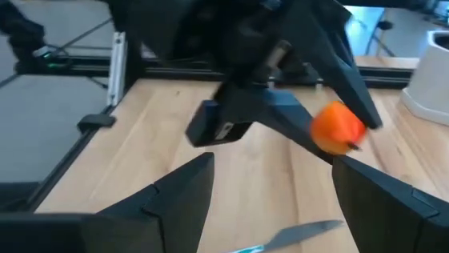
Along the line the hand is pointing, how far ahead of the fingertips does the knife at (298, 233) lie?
I'd say 14.9cm.
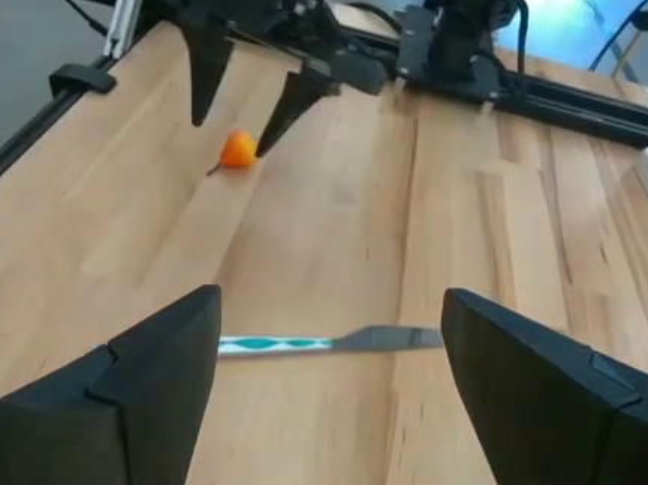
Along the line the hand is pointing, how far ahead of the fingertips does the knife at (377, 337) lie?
I'd say 19.8cm.
